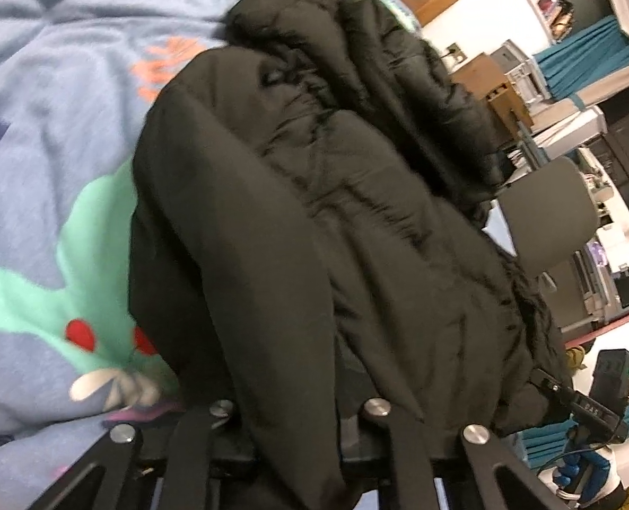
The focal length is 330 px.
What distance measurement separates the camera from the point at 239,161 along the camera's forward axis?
102 mm

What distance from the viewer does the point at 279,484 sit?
0.072 m

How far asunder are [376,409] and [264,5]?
36.1 centimetres

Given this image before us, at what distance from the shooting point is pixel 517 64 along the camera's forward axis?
5.022 feet

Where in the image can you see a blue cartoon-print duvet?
(13, 79)

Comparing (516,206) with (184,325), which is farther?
(516,206)

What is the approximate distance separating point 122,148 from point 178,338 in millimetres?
138

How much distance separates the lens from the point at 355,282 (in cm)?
18.8

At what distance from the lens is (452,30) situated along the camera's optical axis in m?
1.634

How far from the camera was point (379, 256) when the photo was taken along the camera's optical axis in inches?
8.26

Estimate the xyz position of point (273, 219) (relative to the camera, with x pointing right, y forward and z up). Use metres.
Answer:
(-0.012, 0.098, 0.011)

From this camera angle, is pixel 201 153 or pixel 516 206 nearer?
pixel 201 153

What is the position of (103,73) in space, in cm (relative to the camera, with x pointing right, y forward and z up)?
(-16.5, 18.9, 14.6)

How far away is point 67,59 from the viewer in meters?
0.169

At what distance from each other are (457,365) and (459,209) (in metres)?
0.217

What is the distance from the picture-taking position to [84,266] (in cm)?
14.5

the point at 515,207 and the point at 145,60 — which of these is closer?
the point at 145,60
